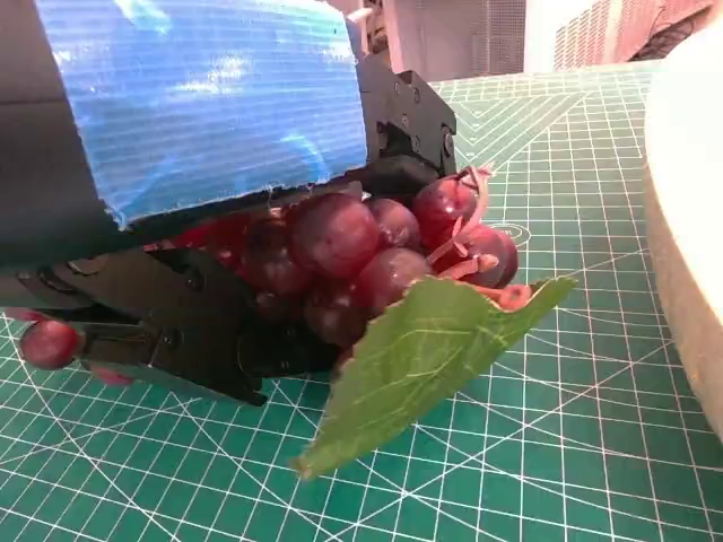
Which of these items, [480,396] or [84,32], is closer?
[84,32]

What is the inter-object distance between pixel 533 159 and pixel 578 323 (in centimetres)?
11.2

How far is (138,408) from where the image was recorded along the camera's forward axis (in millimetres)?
152

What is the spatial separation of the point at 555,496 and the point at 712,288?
0.206 feet

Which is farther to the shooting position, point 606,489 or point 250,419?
point 250,419

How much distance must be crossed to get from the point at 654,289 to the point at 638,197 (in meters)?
0.058

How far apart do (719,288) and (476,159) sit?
0.176 m

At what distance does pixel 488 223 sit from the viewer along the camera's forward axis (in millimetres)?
191

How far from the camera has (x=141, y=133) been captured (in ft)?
0.165

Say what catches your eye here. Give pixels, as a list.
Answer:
- grapes (359, 258)
- green leaf (428, 364)

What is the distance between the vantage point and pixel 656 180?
0.092 meters

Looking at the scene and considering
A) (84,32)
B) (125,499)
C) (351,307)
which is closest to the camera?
(84,32)

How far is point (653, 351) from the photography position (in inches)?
5.11

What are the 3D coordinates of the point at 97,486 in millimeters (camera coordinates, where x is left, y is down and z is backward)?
(79, 64, -132)

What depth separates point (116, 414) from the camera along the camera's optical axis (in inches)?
5.96

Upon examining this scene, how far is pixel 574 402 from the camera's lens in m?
0.123

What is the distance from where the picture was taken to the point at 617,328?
139 millimetres

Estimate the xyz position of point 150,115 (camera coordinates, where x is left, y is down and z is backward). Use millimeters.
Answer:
(24, -18, -51)
